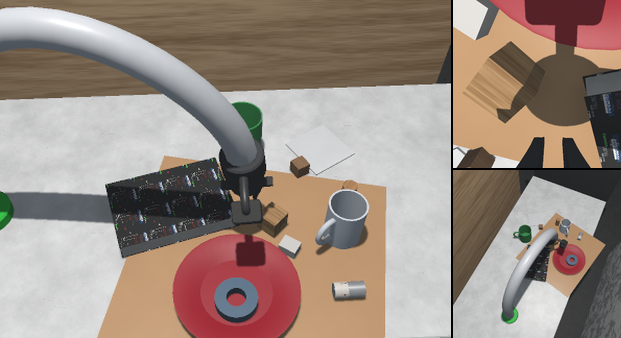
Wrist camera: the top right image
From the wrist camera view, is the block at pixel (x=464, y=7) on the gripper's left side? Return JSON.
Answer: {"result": true}
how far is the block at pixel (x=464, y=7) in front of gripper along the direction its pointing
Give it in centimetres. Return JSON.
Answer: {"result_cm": 3.2}
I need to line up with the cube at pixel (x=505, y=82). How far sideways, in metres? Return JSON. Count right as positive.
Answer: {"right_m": -0.031}
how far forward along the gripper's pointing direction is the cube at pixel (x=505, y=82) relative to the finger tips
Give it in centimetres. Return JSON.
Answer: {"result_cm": 1.5}
